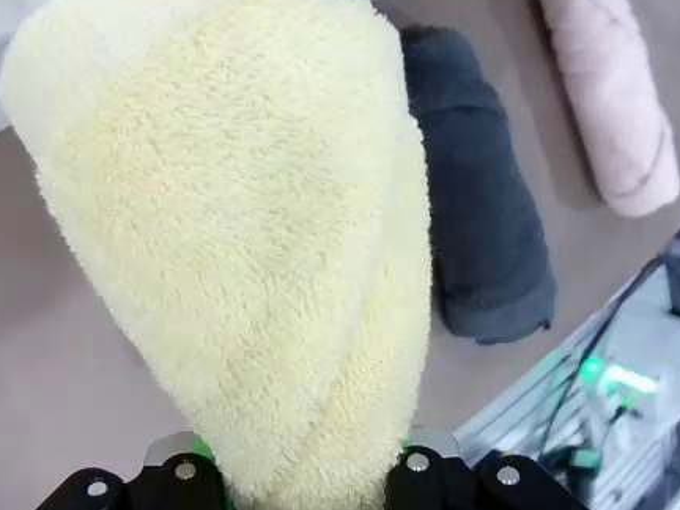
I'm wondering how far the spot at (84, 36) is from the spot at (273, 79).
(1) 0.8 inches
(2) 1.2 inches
2

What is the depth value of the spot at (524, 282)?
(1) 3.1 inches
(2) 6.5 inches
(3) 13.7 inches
3

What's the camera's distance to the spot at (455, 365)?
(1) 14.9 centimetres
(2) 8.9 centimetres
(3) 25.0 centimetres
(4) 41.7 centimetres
4

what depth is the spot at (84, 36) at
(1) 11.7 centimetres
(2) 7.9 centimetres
2

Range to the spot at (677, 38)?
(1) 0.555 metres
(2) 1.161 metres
1

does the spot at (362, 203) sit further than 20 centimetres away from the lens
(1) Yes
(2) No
2

